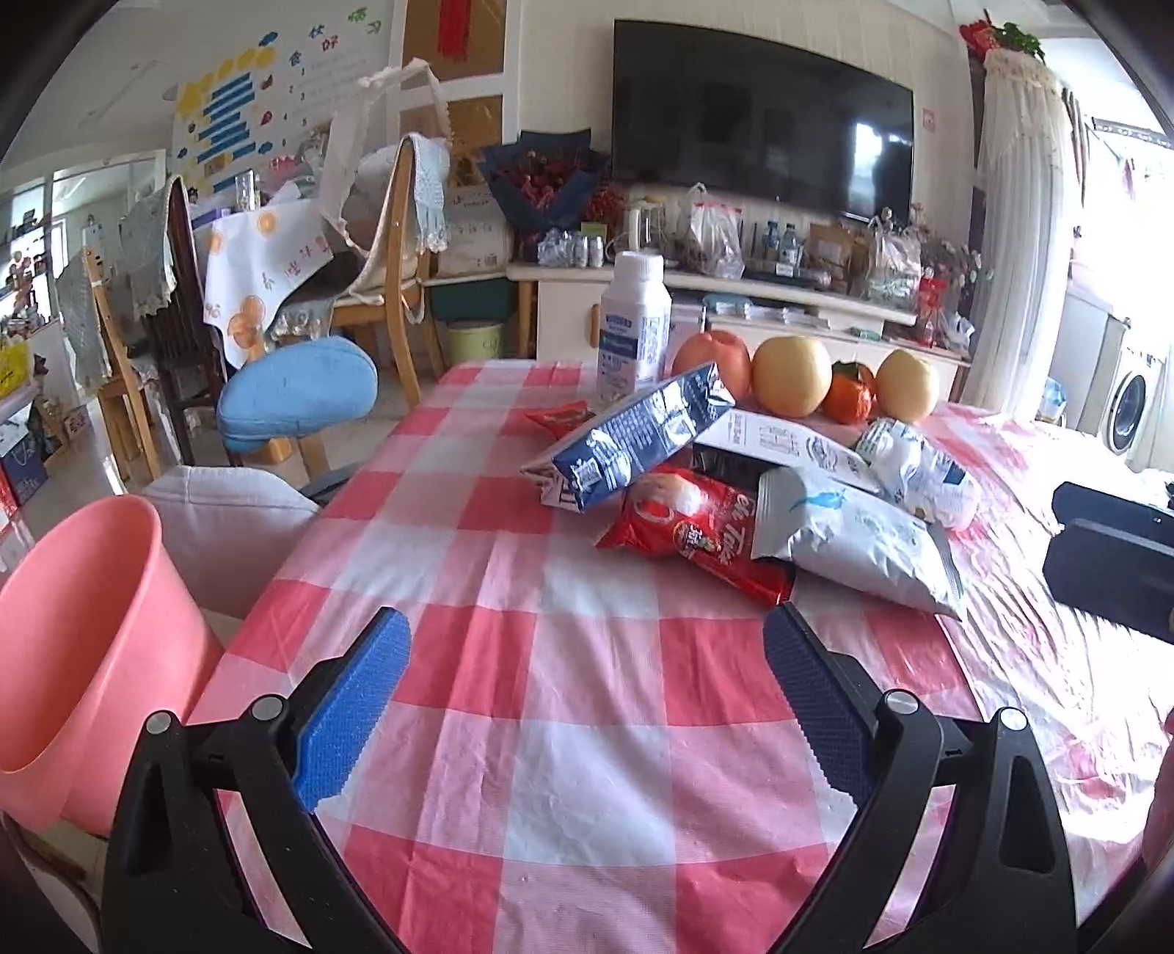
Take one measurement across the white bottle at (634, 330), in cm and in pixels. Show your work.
True span: about 5.8 cm
Edges: (600, 328), (668, 332)
Span in pixels = sqrt((668 - 600)^2 + (332 - 328)^2) = 68 px
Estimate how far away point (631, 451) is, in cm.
24.8
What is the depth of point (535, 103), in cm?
119.8
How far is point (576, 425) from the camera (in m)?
0.32
